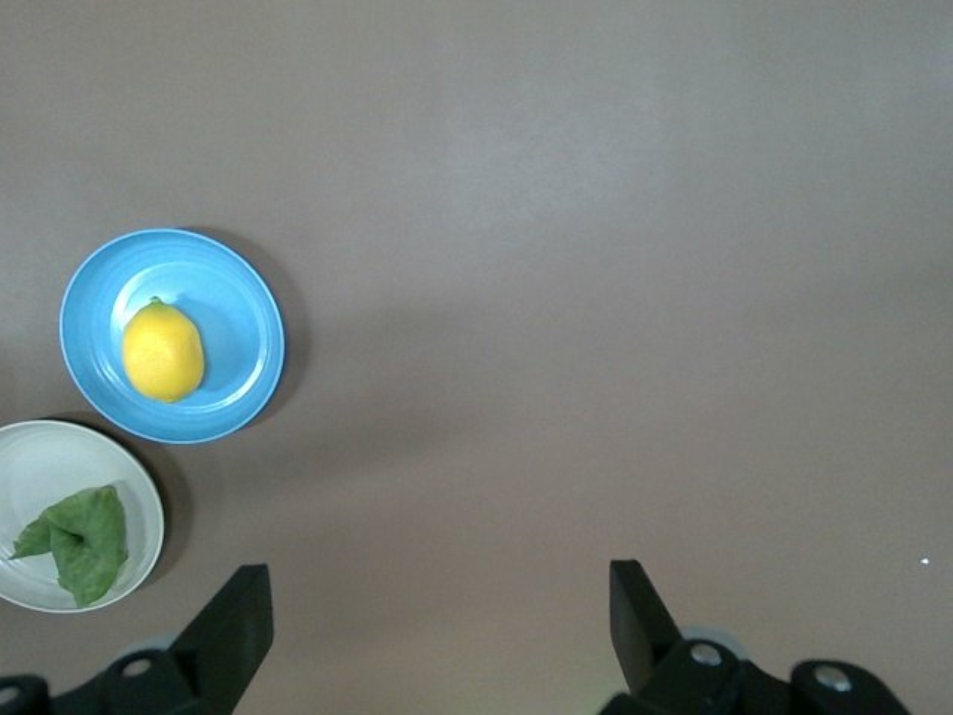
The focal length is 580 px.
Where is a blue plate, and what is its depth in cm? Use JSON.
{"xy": [236, 304], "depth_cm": 53.3}
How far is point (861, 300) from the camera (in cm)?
57.4
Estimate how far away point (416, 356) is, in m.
0.560
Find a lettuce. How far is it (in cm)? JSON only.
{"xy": [82, 538], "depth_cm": 55.1}
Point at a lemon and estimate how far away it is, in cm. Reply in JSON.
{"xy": [164, 350], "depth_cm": 48.1}
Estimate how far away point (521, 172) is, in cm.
53.2
